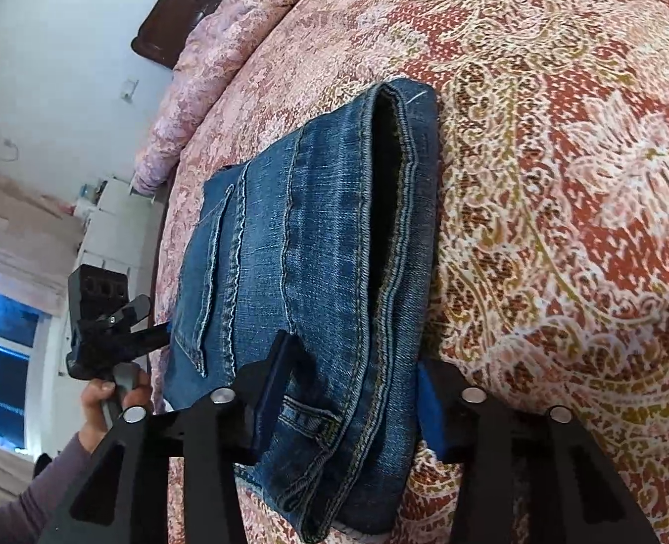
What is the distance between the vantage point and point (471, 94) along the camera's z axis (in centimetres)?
11.1

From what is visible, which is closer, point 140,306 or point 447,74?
point 447,74

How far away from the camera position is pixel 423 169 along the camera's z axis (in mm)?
104

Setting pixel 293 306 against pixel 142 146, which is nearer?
pixel 293 306

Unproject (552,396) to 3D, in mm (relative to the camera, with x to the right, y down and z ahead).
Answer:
(62, 37, 66)

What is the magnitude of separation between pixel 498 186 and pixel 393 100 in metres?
0.05

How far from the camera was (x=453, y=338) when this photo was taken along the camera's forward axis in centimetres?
9.6

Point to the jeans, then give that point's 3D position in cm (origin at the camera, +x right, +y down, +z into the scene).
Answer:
(300,254), at (-1.4, -0.7, 12.1)

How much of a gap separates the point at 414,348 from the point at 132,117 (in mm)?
2248

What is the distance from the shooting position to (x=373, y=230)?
0.10 metres

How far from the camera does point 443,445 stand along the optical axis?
61mm

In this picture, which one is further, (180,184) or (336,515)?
(180,184)

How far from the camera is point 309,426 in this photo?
0.10 meters

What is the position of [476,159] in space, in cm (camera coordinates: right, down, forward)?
(5.5, -4.4, 10.4)

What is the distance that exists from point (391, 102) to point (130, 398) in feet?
1.11

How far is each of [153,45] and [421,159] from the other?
198.9 cm

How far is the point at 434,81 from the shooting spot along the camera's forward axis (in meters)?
0.13

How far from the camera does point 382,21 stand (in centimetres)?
18.4
